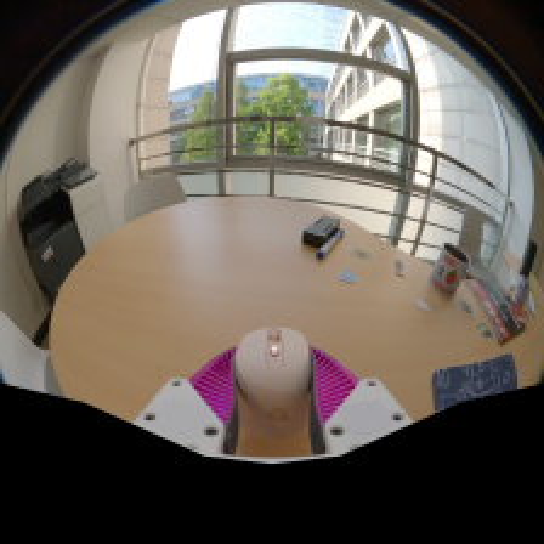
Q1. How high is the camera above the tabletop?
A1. 0.215 m

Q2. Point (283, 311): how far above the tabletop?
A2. 0.000 m

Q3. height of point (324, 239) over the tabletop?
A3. 0.026 m

